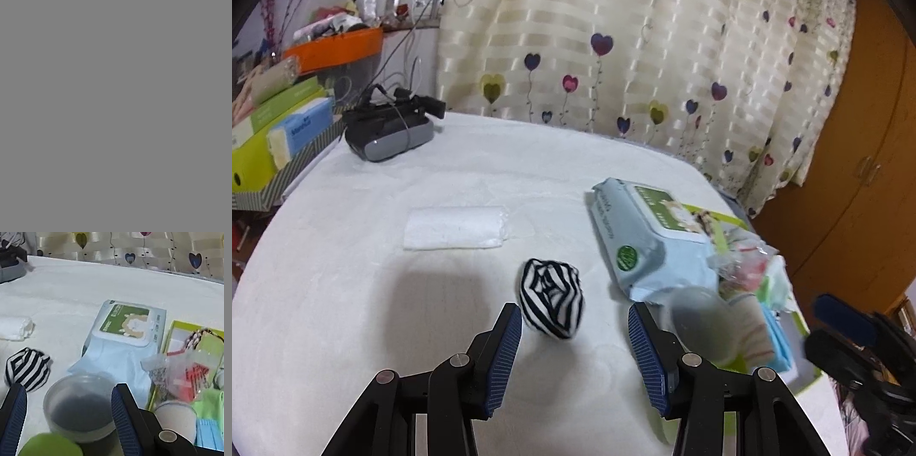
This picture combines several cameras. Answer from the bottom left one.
the sock ball at x=26, y=371 depth (from camera): 10.8 inches.
the point at x=210, y=330 z-depth: 12.9 inches.
3D distance between the point at x=111, y=428 and the sock ball at x=26, y=371: 5.3 inches.
the point at x=184, y=352 compared to the point at x=150, y=352, nearer: The point at x=184, y=352.
the point at x=115, y=309 depth from viewpoint: 12.2 inches.
the point at x=210, y=330 distance from the point at x=24, y=430: 10.7 inches.
the point at x=111, y=428 or the point at x=34, y=328 farther away: The point at x=34, y=328.
